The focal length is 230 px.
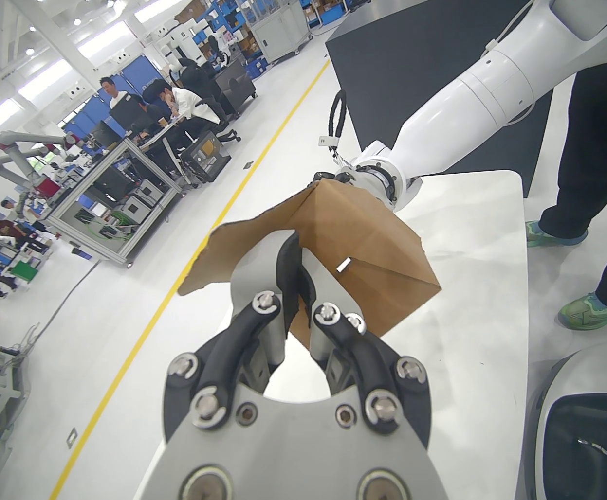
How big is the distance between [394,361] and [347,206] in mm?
80

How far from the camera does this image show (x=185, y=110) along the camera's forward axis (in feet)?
9.253

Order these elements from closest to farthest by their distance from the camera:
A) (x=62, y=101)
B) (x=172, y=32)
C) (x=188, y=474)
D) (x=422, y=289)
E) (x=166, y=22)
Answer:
(x=188, y=474) → (x=422, y=289) → (x=172, y=32) → (x=62, y=101) → (x=166, y=22)

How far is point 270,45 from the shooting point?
16.457 feet

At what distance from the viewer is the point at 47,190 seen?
216.9cm

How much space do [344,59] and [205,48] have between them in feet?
15.576

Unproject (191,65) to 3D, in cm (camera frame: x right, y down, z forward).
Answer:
(-159.4, -261.9, 312.5)

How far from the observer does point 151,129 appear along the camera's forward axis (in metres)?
2.624

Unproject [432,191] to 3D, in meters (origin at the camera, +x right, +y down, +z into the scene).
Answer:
(0.293, -0.132, 0.531)

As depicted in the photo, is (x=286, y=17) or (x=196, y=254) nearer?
(x=196, y=254)

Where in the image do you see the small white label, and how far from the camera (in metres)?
(343, 265), 0.133 metres

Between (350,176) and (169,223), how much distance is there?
307.7cm

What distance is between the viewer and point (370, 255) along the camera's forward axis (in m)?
0.127

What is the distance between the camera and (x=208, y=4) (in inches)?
200.77

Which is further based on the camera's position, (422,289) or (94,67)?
(94,67)

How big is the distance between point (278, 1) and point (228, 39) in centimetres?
164.0

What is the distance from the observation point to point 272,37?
484.3 cm

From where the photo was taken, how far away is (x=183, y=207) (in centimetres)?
286.3
